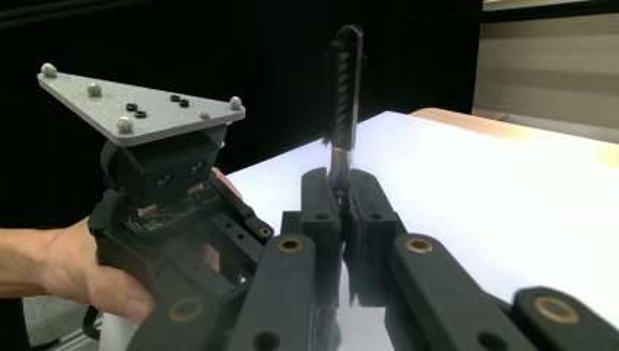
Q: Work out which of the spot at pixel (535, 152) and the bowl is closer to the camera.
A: I can't tell, because I don't see any bowl.
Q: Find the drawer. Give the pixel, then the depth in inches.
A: I can't tell, because I don't see any drawer.
